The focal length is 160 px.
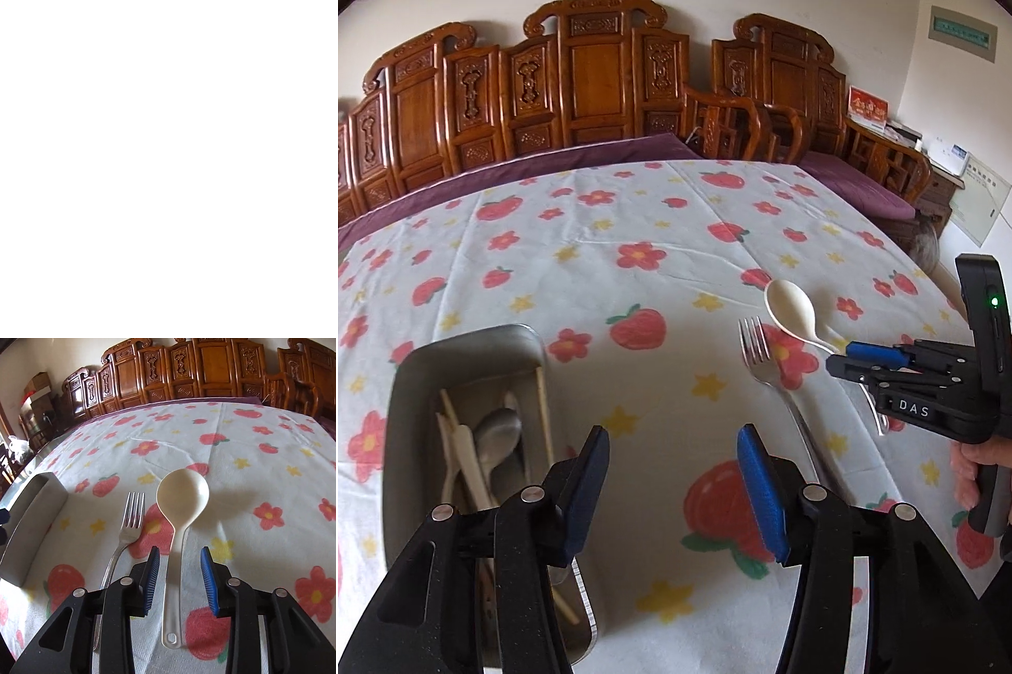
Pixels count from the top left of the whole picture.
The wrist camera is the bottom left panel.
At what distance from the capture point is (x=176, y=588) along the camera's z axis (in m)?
0.12

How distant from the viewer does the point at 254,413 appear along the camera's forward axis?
32.3 cm

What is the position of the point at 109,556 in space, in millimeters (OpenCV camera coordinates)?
(-63, 53, 156)

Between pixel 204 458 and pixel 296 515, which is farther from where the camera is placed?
pixel 204 458

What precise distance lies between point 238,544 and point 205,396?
1.14 meters

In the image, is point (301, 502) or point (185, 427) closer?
point (301, 502)

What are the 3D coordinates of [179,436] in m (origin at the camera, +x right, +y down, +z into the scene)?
(0.021, -0.138, 0.292)

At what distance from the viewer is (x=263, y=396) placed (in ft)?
2.40

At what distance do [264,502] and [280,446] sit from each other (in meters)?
0.15

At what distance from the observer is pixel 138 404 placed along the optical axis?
1122 mm

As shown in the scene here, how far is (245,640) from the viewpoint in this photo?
0.04 meters

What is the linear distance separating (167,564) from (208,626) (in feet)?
0.21

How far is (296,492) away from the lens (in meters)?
0.15

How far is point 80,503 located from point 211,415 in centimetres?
35.3

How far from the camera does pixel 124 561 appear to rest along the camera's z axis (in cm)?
14.9

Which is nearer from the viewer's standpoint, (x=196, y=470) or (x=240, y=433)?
(x=196, y=470)

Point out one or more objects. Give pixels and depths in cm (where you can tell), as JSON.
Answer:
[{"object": "metal fork", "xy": [132, 519], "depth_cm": 17.7}, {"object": "tray", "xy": [33, 524]}, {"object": "cream plastic spoon", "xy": [183, 493], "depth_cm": 16.7}]

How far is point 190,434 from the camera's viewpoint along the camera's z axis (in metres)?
0.29
